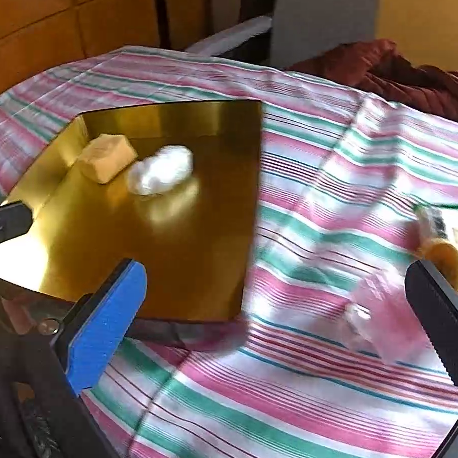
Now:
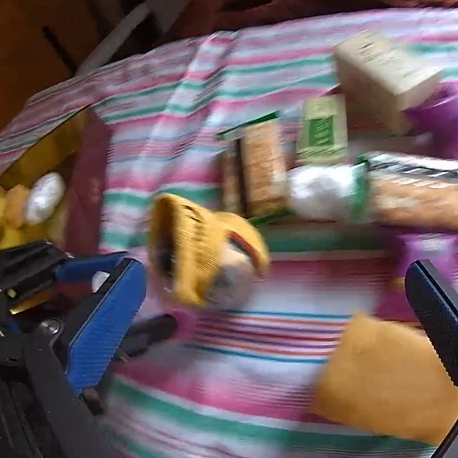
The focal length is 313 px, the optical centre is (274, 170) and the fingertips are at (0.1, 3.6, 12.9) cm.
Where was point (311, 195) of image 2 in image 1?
out of view
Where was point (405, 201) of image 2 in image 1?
out of view
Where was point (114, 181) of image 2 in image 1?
[276, 197]
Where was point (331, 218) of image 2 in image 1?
out of view
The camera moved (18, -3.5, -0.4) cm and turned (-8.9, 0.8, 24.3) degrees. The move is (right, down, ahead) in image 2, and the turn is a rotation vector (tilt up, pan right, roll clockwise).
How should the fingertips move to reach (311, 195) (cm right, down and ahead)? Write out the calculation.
Match in image 1: out of view, so can't triangulate
Estimated depth ≈ 19.5 cm
Right of the camera = (x − centre x) × depth / focal length = (311 − 274) × 19.5 / 313 = 2.3 cm
Down from the camera = (y − centre y) × depth / focal length = (195 − 170) × 19.5 / 313 = 1.6 cm
From the fingertips = (right, down, depth) − fingertips = (2.3, 1.6, 19.5) − (0.1, 3.6, 12.9) = (2.2, -2.0, 6.6) cm
Would the fingertips close on that exact spot? no
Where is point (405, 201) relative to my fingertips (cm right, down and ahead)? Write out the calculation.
Match in image 1: out of view, so can't triangulate
Estimated depth ≈ 17.9 cm
Right of the camera ≈ 8.0 cm
Down from the camera ≈ 1.9 cm
From the fingertips = (right, down, depth) − fingertips = (8.0, 1.9, 17.9) − (0.1, 3.6, 12.9) = (7.9, -1.7, 5.0) cm
Would the fingertips close on that exact spot? no
